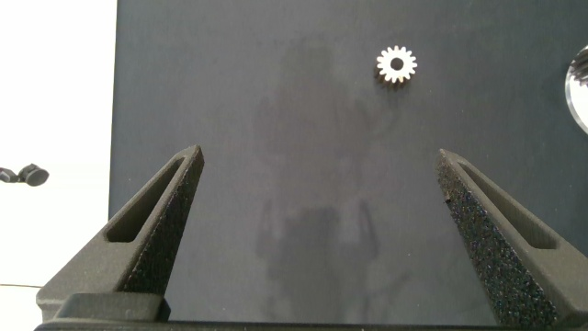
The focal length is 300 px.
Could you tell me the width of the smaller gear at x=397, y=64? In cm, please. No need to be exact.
I'd put it at 4 centimeters.
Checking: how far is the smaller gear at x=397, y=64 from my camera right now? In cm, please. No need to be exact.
It's about 33 centimeters away.
